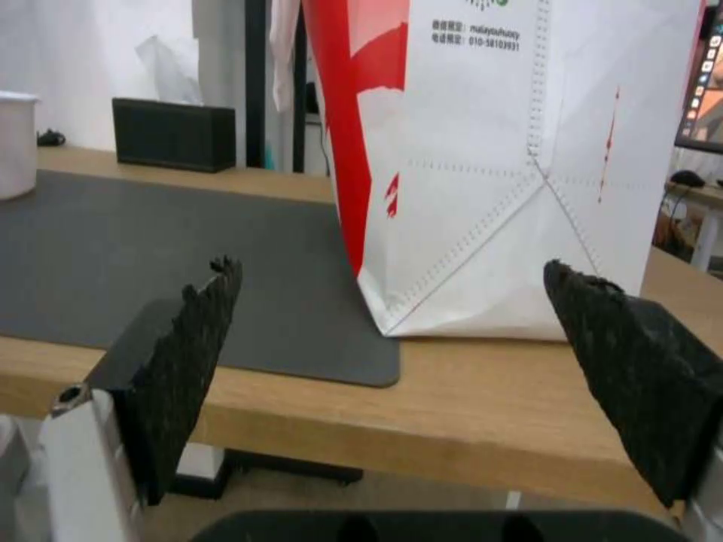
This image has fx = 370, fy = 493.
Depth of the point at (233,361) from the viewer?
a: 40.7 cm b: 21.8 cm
b
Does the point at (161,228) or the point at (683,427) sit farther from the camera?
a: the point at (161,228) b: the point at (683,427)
a
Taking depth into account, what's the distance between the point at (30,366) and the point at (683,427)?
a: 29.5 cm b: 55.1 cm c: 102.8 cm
a
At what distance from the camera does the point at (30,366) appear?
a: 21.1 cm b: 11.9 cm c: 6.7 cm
a
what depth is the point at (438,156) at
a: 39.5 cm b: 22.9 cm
b
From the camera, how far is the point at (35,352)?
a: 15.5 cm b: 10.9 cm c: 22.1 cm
c
